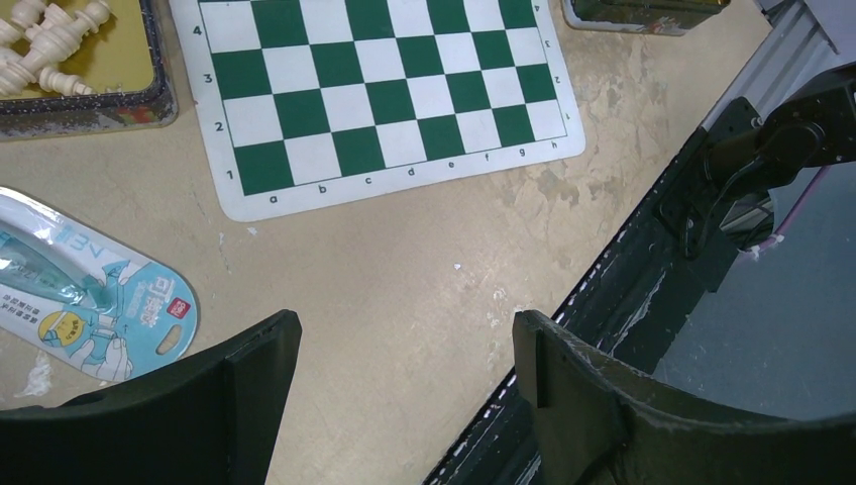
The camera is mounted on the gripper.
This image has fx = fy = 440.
- the plastic-wrapped package near (96, 303) distance from fingertips: 25.1 cm.
- the board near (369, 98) approach depth from fingertips: 25.2 cm.
- sideways alignment to the board: Left: 4.6 cm.
